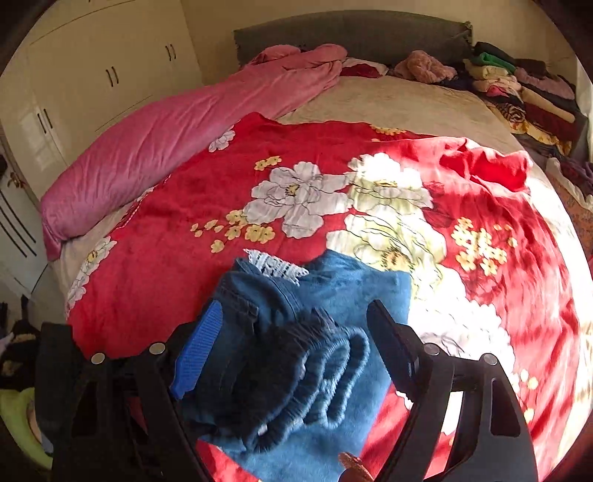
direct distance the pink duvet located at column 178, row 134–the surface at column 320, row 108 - 50.6cm
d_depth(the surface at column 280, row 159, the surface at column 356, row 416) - 25.1cm
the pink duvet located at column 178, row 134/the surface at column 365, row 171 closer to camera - the surface at column 365, row 171
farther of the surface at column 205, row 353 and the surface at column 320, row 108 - the surface at column 320, row 108
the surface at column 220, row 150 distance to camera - 56.2cm
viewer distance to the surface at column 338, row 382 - 14.2cm
